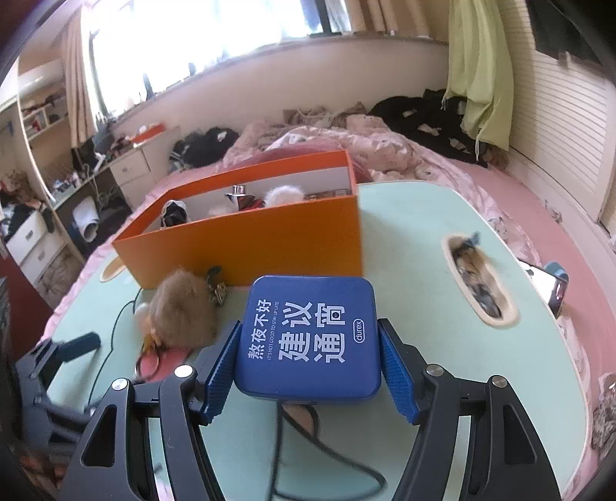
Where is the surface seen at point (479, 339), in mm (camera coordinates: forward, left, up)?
(116, -108, -49)

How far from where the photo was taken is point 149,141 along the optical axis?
3.537ft

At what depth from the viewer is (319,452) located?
0.297 ft

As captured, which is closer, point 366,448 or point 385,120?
point 366,448

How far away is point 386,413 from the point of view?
0.100 m

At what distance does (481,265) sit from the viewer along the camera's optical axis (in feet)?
0.528

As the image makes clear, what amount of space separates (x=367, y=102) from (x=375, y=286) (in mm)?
1323

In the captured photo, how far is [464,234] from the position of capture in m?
0.193

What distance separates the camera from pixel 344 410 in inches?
4.21

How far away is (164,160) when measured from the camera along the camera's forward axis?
4.063ft

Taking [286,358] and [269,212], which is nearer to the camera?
[286,358]

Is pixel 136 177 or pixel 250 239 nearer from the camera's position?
pixel 250 239

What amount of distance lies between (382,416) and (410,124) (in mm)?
1244

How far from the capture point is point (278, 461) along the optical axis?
0.089 m

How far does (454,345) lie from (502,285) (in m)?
0.071

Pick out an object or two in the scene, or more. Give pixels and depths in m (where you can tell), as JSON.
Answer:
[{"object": "white fluffy ball", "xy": [283, 194], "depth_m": 0.221}, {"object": "blue tin", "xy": [309, 335], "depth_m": 0.100}, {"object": "phone", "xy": [546, 283]}]

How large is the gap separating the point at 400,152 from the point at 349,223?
607mm

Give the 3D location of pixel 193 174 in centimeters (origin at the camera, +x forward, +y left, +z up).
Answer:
(116.7, 64.4, 49.7)
